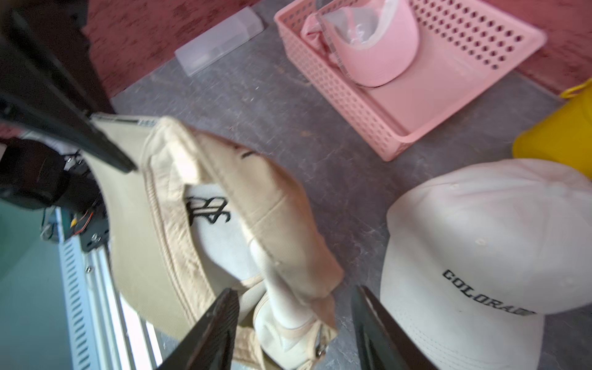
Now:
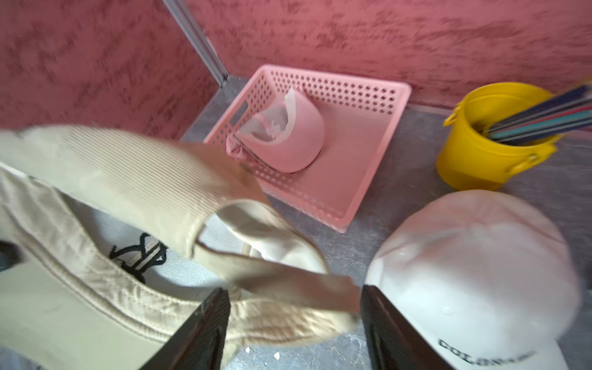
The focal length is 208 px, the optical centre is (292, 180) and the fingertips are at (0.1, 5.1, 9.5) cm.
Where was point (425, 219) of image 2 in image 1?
[497, 166]
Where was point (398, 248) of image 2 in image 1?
[451, 183]
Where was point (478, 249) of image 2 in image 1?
[547, 205]
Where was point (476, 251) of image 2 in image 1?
[543, 206]
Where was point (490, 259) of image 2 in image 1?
[556, 217]
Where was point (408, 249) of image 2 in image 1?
[463, 185]
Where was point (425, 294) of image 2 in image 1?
[465, 222]
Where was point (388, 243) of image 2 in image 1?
[439, 179]
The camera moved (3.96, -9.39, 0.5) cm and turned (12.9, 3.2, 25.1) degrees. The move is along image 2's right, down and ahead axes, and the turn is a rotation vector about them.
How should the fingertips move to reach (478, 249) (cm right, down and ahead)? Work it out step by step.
Same point in image 1: (547, 205)
Lens distortion: small
Corrected for the turn = (547, 205) rotated by (-12.9, -3.2, -25.1) degrees = (516, 146)
Shift in y = 146 - 249 = -103 px
Pixels from centre = 146 - 180 = -34 px
Depth = (focal length · move down - pixels from centre · move ahead) / shift = (208 · (-9.39) - (-34) · 0.5) / (-103) = (-1953.12 - (-17)) / (-103) = -1936.12 / (-103) = 18.8 cm
Right of the camera ≈ 17.0 cm
Down from the camera ≈ 5.8 cm
Offset = (right, down, depth) - fingertips = (17.0, 5.8, 18.8) - (0.1, 5.1, 9.5) = (16.9, 0.7, 9.3) cm
Would closing now pinch that exact spot? no
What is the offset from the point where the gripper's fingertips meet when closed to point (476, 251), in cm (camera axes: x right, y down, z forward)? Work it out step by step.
Same point in image 1: (543, 206)
Lens distortion: small
Corrected for the turn = (543, 206) rotated by (-12.9, -3.2, -25.1) degrees = (513, 149)
Shift in y = 149 - 251 = -102 px
Pixels from centre = 149 - 180 = -31 px
Depth = (focal length · move down - pixels from centre · move ahead) / shift = (208 · (-9.39) - (-31) · 0.5) / (-102) = (-1953.12 - (-15.5)) / (-102) = -1937.62 / (-102) = 19.0 cm
Right of the camera ≈ 16.9 cm
Down from the camera ≈ 6.0 cm
Offset = (right, down, depth) - fingertips = (16.9, 6.0, 19.0) - (0.1, 5.1, 9.5) = (16.8, 0.9, 9.5) cm
Would closing now pinch that exact spot? no
